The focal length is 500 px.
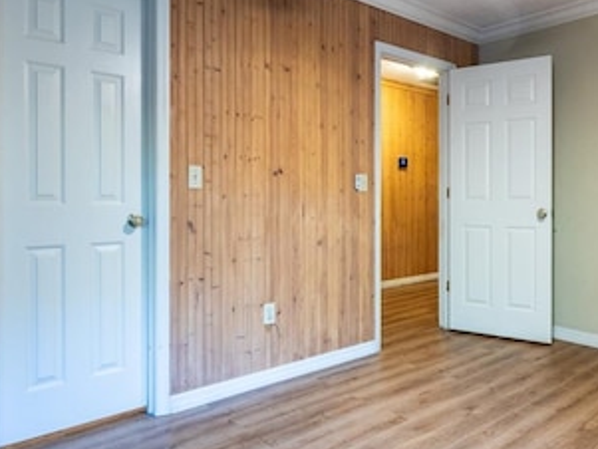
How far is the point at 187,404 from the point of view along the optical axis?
2718mm

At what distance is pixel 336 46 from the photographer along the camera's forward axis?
128 inches

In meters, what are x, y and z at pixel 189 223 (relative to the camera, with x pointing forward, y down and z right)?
(2.70, -0.01, -0.55)

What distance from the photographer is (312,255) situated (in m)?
3.21

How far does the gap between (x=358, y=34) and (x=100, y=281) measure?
2.26 m

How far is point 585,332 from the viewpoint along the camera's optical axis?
3.52 m

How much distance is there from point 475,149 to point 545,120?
0.57 metres

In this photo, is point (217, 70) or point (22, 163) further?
point (217, 70)

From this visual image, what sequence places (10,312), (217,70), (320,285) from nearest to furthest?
(10,312) → (217,70) → (320,285)

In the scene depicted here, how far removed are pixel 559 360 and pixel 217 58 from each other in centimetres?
291

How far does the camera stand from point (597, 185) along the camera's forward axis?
3459 mm

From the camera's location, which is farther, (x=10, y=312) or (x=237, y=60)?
(x=237, y=60)

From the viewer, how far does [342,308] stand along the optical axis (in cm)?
338

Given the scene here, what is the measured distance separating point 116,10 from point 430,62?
7.77 ft

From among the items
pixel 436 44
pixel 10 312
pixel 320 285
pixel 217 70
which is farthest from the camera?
pixel 436 44

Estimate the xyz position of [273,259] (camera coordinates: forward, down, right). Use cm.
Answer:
(302, 20, -13)

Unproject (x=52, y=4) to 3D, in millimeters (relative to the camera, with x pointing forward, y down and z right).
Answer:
(2362, -999, -1091)

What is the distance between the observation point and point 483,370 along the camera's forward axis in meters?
3.08

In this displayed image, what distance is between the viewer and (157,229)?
2587mm

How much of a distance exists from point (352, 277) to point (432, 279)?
3438 mm

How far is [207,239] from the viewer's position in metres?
2.77

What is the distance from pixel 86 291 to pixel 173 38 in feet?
4.33

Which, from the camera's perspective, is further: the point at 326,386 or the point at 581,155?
the point at 581,155
